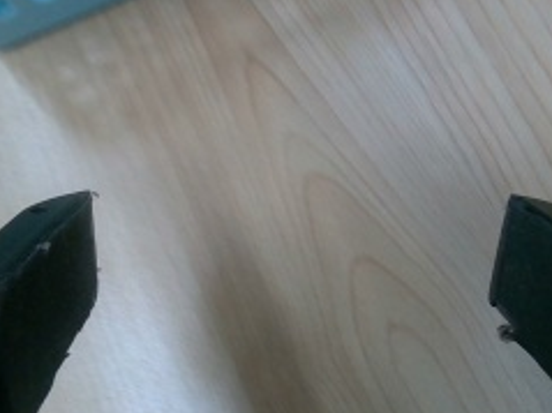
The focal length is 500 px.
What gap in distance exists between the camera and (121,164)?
161 millimetres

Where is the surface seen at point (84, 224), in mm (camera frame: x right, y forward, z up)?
(-35, 90, -3)

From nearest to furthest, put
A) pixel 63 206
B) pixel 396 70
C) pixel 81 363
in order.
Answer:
pixel 63 206 → pixel 81 363 → pixel 396 70

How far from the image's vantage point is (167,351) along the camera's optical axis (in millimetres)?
147

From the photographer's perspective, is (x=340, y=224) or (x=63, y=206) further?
(x=340, y=224)

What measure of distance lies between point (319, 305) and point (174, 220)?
0.052m

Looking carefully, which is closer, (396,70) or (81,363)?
(81,363)

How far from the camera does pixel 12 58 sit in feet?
0.560

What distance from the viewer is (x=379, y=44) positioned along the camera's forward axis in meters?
0.170

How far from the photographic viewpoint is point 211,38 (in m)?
0.172

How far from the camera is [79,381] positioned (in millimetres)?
145

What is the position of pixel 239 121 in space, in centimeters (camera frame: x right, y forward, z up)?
(-1.2, 16.4, 2.8)

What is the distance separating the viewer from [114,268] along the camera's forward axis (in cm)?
15.3

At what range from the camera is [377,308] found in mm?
150

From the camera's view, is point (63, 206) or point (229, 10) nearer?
point (63, 206)

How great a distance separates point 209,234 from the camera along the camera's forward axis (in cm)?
15.6

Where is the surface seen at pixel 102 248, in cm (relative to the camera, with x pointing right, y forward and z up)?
(-5.5, 15.5, -1.3)

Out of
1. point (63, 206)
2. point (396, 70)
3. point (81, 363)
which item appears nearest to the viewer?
point (63, 206)

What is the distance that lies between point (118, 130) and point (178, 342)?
0.235 ft

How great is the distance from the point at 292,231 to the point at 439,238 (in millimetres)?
44

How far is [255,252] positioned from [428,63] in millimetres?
85

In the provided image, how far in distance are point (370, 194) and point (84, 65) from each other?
10.7 cm

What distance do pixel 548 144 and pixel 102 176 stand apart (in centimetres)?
14.2
